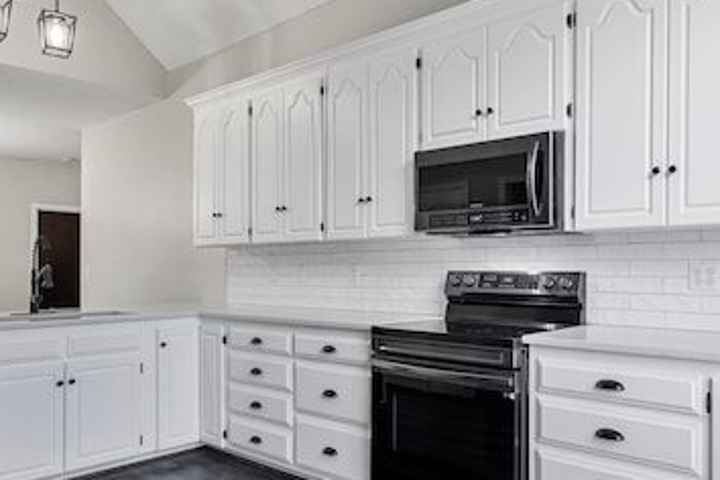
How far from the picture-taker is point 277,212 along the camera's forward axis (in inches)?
159

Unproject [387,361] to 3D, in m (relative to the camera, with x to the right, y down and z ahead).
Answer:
(0.13, 0.56, 2.92)

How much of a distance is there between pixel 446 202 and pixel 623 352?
45.0 inches

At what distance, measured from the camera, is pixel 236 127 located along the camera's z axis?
4.35 meters

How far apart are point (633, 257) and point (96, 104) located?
4.72m

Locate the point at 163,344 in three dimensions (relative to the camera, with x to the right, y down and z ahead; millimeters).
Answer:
(-1211, 660, 4039)

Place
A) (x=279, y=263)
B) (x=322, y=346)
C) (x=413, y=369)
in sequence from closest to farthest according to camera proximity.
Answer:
(x=413, y=369) < (x=322, y=346) < (x=279, y=263)

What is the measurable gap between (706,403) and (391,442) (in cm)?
139

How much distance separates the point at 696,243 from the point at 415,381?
1.31 m

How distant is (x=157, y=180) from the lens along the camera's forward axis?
5582 millimetres

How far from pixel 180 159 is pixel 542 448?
3.94 m

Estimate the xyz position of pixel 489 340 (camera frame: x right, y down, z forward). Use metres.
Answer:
(0.52, 0.40, 2.49)

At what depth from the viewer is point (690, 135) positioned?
7.51 ft

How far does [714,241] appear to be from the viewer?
2499mm

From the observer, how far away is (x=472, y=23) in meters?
2.99

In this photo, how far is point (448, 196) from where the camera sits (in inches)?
119

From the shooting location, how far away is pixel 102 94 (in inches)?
215

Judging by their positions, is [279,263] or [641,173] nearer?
[641,173]

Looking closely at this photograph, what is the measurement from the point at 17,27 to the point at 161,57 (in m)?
1.10

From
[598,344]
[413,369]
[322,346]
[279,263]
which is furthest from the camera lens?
[279,263]

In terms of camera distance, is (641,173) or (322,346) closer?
(641,173)

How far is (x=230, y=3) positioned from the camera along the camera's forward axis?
4741mm
